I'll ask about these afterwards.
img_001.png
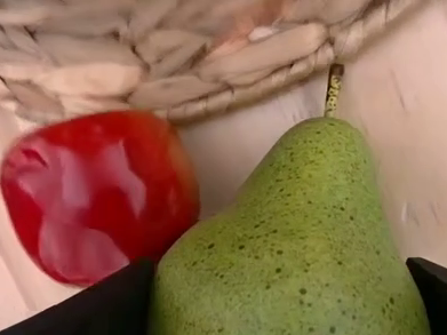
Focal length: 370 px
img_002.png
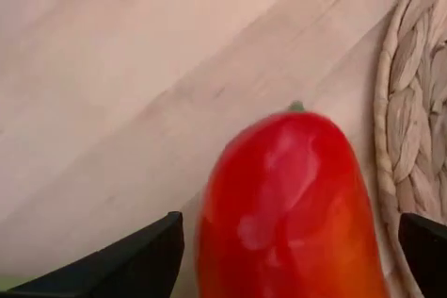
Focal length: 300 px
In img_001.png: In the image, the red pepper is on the left.
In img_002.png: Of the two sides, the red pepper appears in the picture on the right.
